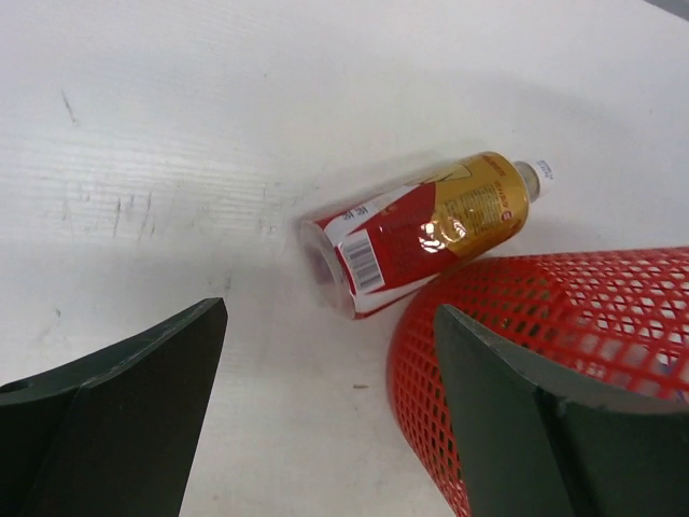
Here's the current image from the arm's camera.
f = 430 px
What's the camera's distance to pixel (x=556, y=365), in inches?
3.6 inches
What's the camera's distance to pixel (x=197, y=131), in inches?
10.0 inches
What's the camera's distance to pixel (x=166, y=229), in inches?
10.0 inches
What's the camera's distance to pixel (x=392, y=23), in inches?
11.5 inches
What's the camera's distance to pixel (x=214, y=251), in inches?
10.5 inches
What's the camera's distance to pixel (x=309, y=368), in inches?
11.7 inches
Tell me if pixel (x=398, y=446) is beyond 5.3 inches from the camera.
Yes
